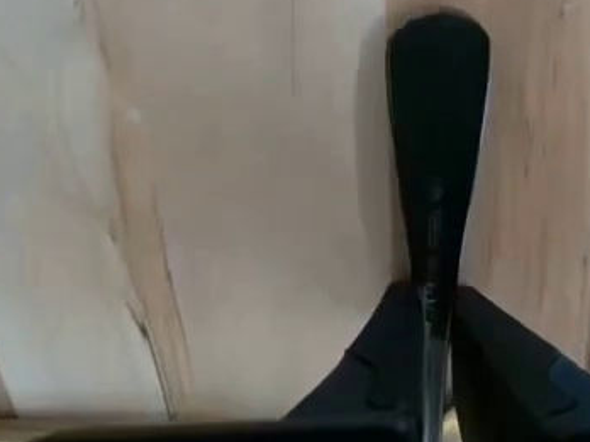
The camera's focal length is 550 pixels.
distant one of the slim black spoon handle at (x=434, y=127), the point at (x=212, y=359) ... the point at (x=212, y=359)
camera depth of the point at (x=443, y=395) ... 10.1cm
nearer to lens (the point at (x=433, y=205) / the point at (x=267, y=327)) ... the point at (x=433, y=205)
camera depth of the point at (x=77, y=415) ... 13.1cm
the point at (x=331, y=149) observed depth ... 9.5cm
